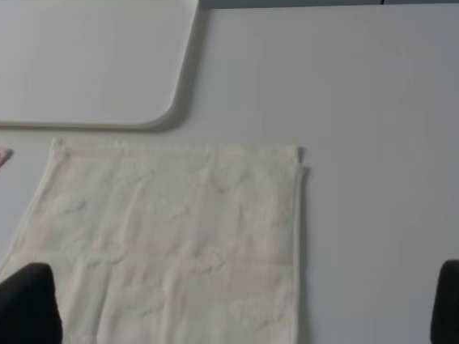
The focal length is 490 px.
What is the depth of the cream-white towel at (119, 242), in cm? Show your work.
Real size ≈ 24.3 cm
Endpoints: (15, 240), (299, 248)
Size in the image = sqrt((299 - 15)^2 + (248 - 240)^2) = 284 px
Distance = focal length * real size / size in the image = 490 * 24.3 / 284 = 41.9 cm
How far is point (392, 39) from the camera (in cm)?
56.7
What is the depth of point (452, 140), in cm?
47.0
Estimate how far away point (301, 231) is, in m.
0.417
